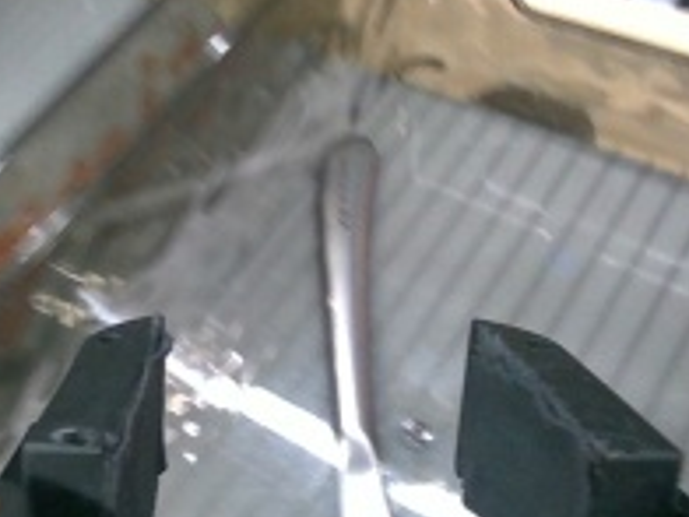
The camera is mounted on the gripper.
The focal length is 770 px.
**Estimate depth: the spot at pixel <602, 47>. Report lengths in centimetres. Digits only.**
24.3

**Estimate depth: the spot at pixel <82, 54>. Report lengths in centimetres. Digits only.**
29.7

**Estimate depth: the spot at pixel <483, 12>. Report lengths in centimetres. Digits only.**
25.4

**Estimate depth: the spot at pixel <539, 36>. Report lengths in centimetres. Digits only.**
25.0

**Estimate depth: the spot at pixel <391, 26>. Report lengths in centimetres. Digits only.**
26.6

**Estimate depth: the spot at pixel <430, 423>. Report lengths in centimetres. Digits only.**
20.7

